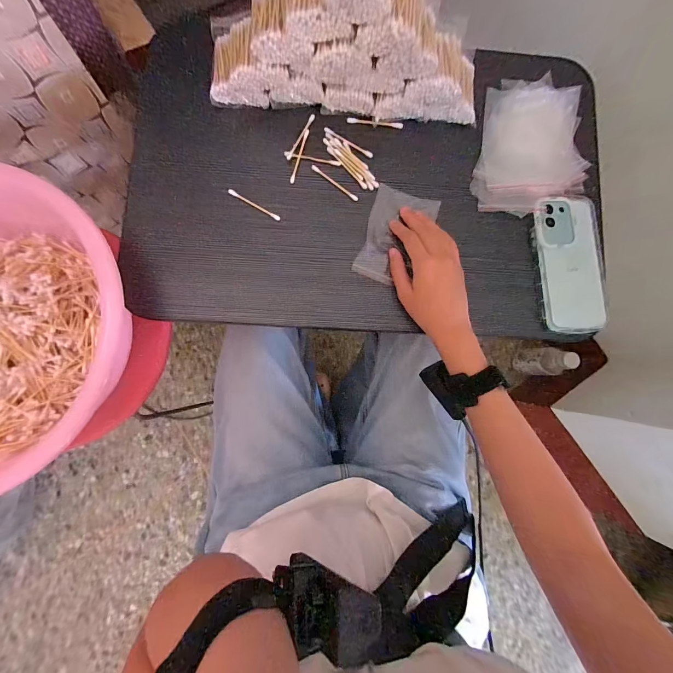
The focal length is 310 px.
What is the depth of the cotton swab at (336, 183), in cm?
37.6
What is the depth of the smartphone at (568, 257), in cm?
37.2
